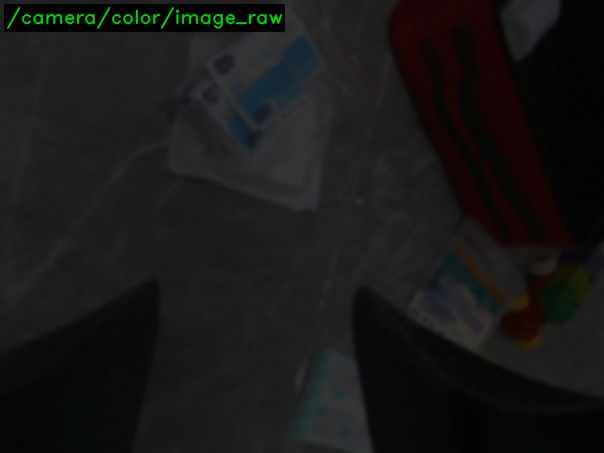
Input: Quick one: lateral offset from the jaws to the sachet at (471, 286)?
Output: Right by 0.183 m
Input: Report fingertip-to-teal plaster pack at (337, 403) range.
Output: About 0.233 m
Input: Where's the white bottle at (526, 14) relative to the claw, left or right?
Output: Right
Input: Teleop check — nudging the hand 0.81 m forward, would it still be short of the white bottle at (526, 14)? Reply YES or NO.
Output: NO
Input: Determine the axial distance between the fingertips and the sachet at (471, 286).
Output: About 0.156 m
